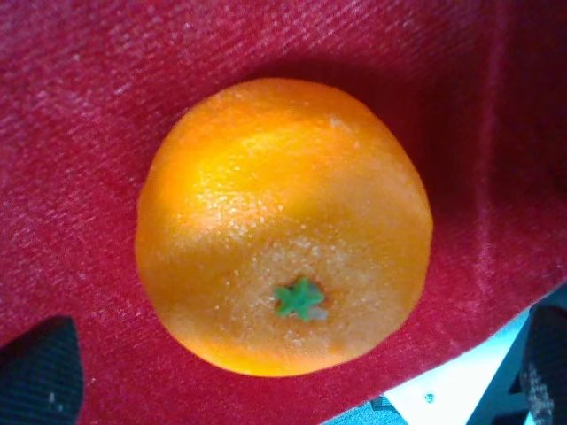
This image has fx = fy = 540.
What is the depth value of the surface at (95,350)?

18.7 cm.

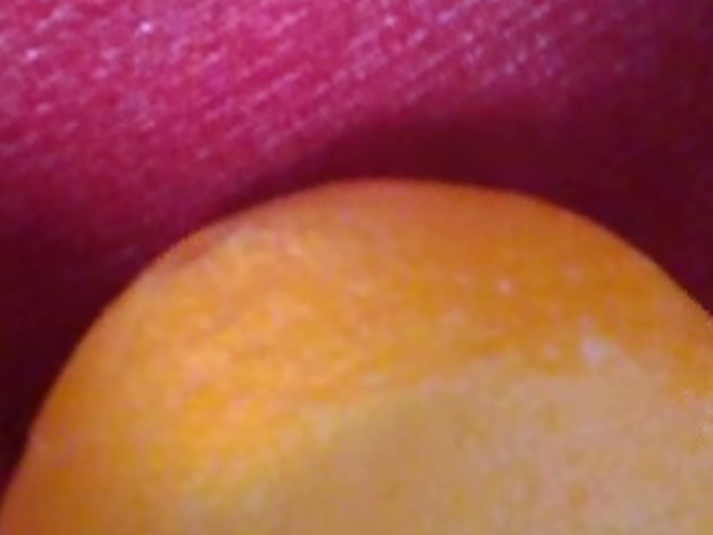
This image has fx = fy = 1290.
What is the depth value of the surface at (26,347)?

13.0 cm.

